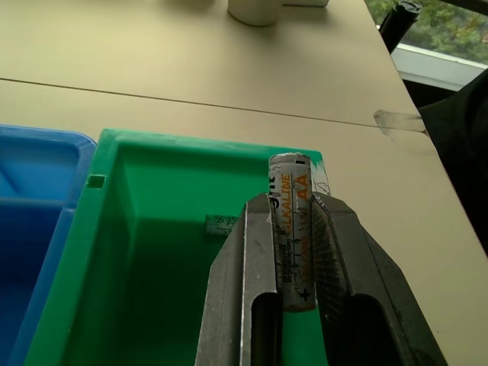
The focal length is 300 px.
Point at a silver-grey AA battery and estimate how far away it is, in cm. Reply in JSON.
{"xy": [290, 229], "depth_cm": 8.9}
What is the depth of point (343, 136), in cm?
31.7
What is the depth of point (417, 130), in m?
0.36
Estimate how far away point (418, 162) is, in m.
0.33
